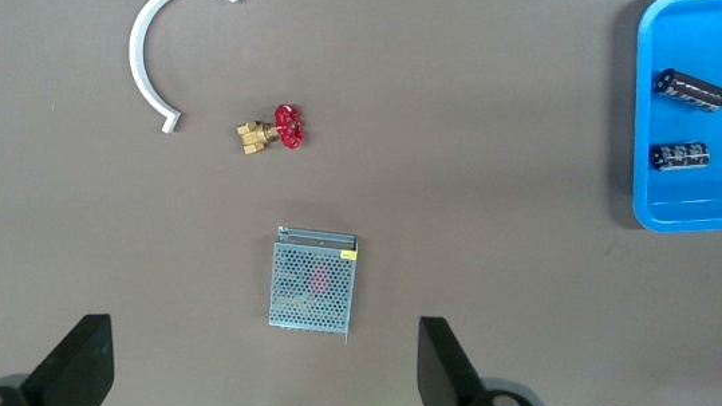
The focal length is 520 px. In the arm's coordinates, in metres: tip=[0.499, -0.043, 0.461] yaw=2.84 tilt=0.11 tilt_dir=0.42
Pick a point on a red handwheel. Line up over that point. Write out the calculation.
Red handwheel: at (288, 123)
Going straight down, the gripper lands at: (322, 136)
Gap right in the image ≈ -0.037 m
Gap up in the image ≈ 0.021 m
Image right, in the arm's axes = (cos(yaw), sin(yaw)) = (cos(2.84), sin(2.84)) = (-0.955, 0.297)
Image up, in the arm's axes = (-sin(yaw), cos(yaw)) = (-0.297, -0.955)
Move = gap right * image right + gap up * image up = -0.037 * (-0.955, 0.297) + 0.021 * (-0.297, -0.955) = (0.029, -0.031) m
Target = tip + move = (0.499, -0.043) + (0.029, -0.031) = (0.528, -0.074) m
Distance to move = sqrt(0.029^2 + (-0.031)^2) = 0.042 m
Already lined up (within 0.02 m)? 0.042 >= 0.02, so no
